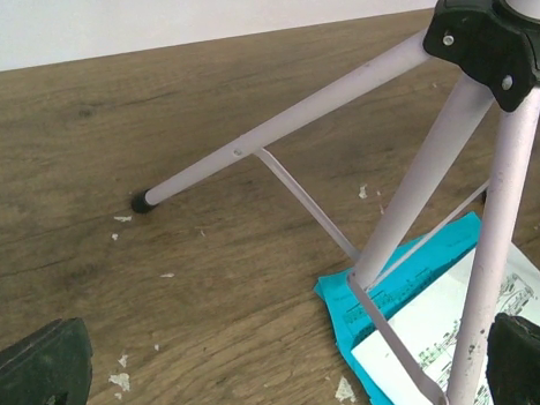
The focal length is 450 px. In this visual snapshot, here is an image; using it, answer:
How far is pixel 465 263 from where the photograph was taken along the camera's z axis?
1.349 ft

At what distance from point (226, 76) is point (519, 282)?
387 mm

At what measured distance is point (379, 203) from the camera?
457mm

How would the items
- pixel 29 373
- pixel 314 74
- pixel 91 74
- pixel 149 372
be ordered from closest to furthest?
pixel 29 373 → pixel 149 372 → pixel 91 74 → pixel 314 74

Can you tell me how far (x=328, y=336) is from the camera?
1.214 feet

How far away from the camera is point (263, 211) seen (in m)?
0.43

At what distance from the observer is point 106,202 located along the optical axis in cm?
42.0

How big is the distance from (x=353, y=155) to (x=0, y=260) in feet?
1.14

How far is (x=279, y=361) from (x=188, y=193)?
0.582 feet

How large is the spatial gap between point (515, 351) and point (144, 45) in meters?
0.56

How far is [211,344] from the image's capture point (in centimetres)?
35.6

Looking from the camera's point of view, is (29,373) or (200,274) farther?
(200,274)

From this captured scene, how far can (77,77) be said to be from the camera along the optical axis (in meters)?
0.51

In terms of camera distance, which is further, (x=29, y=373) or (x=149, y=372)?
(x=149, y=372)

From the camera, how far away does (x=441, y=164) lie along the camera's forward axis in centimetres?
22.8

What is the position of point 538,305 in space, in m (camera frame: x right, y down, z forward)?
(0.242, 0.093, 0.401)

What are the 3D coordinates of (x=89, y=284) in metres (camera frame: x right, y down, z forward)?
(-0.145, 0.066, 0.372)

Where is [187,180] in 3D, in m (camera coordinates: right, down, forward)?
(-0.061, -0.017, 0.338)

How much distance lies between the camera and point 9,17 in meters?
0.47

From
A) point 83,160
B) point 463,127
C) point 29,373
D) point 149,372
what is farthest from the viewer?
point 83,160

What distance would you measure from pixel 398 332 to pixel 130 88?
1.252 feet

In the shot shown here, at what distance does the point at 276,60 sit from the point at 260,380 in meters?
0.39

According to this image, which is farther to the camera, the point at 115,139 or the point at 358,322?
the point at 115,139
